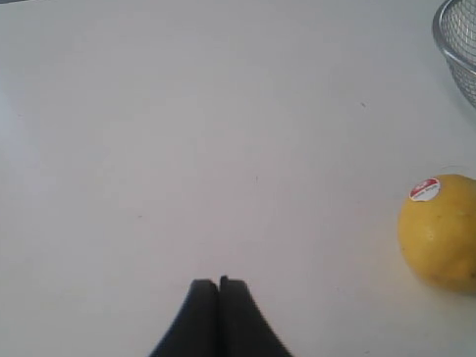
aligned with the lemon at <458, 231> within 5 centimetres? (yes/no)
No.
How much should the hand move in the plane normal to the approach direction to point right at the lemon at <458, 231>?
4.7 inches to the right and 1.3 inches down.
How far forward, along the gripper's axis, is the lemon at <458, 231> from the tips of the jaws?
Approx. 4.6 inches.
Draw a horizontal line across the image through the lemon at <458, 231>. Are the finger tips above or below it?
Below.
